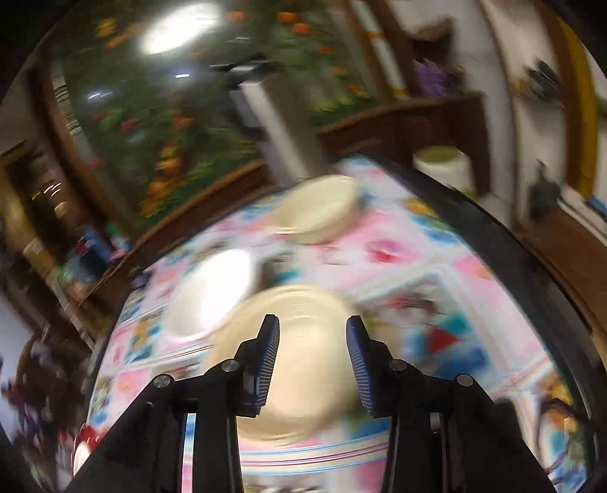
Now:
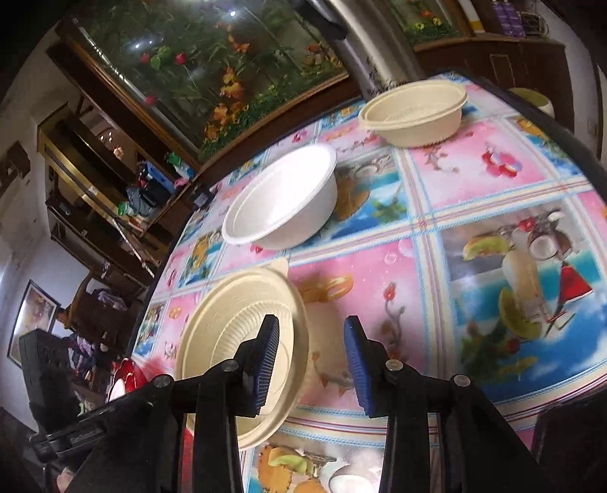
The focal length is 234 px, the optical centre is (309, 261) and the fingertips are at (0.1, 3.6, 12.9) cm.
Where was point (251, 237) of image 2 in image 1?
[186, 337]
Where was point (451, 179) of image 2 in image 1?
[341, 270]
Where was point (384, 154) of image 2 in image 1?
[290, 251]
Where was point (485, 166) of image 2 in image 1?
[369, 255]
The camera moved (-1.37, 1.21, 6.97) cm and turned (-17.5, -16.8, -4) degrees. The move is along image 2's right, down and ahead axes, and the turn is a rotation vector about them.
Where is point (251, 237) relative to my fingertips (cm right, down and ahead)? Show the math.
In image 1: (186, 337)
Lens distortion: too large to triangulate
Depth ~ 20.4 cm
Right of the camera = (x - centre x) * depth / focal length = (251 - 309) * 20.4 / 234 = -5.1 cm
Down from the camera = (y - centre y) * depth / focal length = (237 - 261) * 20.4 / 234 = -2.1 cm
From the fingertips = (right, down, depth) - fingertips = (-5.1, -2.1, 20.4) - (0.1, 3.6, 12.9) = (-5.2, -5.7, 7.5) cm
Would the fingertips close on that exact spot? no
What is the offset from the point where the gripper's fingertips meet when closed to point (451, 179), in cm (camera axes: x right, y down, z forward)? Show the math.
In image 1: (341, 270)
Lens distortion: too large to triangulate
Depth ~ 18.0 cm
Right of the camera ~ 13.2 cm
Down from the camera ~ -7.7 cm
From the fingertips = (right, down, depth) - fingertips = (13.2, -7.7, 18.0) - (0.1, 3.6, 12.9) = (13.1, -11.3, 5.1) cm
Would the fingertips close on that exact spot? no
